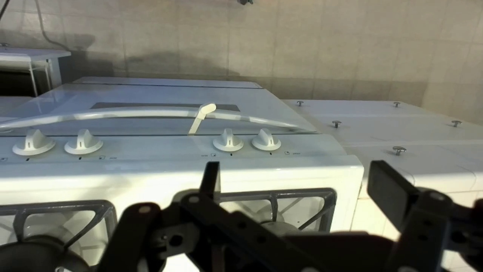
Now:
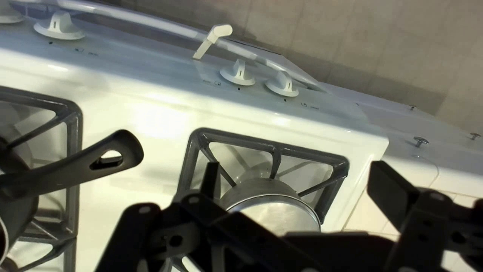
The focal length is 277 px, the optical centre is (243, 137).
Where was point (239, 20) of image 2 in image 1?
[221, 62]
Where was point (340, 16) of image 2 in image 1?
[310, 37]
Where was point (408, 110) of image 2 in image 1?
[393, 107]
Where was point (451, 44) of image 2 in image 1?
[419, 36]
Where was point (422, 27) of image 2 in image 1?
[388, 27]
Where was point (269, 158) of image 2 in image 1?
[269, 203]
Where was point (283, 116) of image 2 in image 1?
[271, 170]
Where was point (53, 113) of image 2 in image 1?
[93, 212]
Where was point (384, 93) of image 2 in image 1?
[369, 94]
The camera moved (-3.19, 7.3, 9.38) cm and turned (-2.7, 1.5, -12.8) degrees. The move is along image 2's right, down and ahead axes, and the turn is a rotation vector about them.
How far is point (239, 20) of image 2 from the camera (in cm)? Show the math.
In image 1: (221, 62)
Lens distortion: small
Without the rotation = (221, 62) rotated by (2.7, -1.5, 12.8) degrees = (232, 44)
Shift in y = 44 − 20 = 24 px
Pixels from centre = 44 − 137 = -93 px
Depth = (focal length × move down − pixels from centre × move ahead) / shift = (277 × 7.3 − (-93) × 9.38) / 24 = (2022.1 − (-872.34)) / 24 = 2894.44 / 24 = 120.6 cm
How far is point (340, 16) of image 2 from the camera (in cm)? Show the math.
In image 1: (310, 37)
Lens distortion: small
Without the rotation = (310, 37) rotated by (2.7, -1.5, 12.8) degrees = (326, 40)
Shift in y = 40 − 16 = 24 px
Pixels from centre = 40 − 137 = -97 px
Depth = (focal length × move down − pixels from centre × move ahead) / shift = (277 × 7.3 − (-97) × 9.38) / 24 = (2022.1 − (-909.86)) / 24 = 2931.96 / 24 = 122.2 cm
